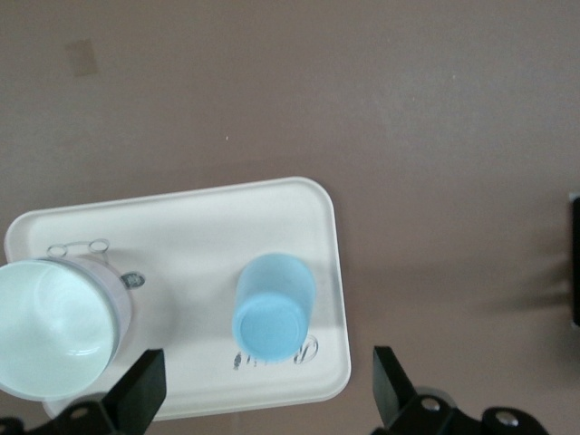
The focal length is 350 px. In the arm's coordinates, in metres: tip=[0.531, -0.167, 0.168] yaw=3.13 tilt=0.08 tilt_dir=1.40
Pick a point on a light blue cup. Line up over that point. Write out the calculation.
Light blue cup: at (276, 287)
Spot straight below the gripper: (282, 270)
Gap right in the image ≈ -0.003 m
Gap up in the image ≈ -0.005 m
Image right, in the arm's axes = (cos(yaw), sin(yaw)) = (cos(3.13), sin(3.13)) = (-1.000, 0.012)
Image up, in the arm's axes = (-sin(yaw), cos(yaw)) = (-0.012, -1.000)
Move = gap right × image right + gap up × image up = -0.003 × (-1.000, 0.012) + (-0.005) × (-0.012, -1.000) = (0.003, 0.005) m
New position = tip + move = (0.531, -0.167) + (0.003, 0.005) = (0.534, -0.162) m
Distance to move = √(0.003² + 0.005²) = 0.006 m
Lined up before moving (within 0.02 m)? 0.006 < 0.02, so yes
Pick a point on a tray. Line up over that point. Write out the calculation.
Tray: at (190, 242)
Spot straight below the gripper: (282, 270)
Gap right in the image ≈ -0.087 m
Gap up in the image ≈ 0.015 m
Image right, in the arm's axes = (cos(yaw), sin(yaw)) = (cos(3.13), sin(3.13)) = (-1.000, 0.012)
Image up, in the arm's axes = (-sin(yaw), cos(yaw)) = (-0.012, -1.000)
Move = gap right × image right + gap up × image up = -0.087 × (-1.000, 0.012) + 0.015 × (-0.012, -1.000) = (0.087, -0.016) m
New position = tip + move = (0.531, -0.167) + (0.087, -0.016) = (0.618, -0.183) m
Distance to move = √(0.087² + (-0.016)²) = 0.088 m
Lined up before moving (within 0.02 m)? 0.088 ≥ 0.02, so no
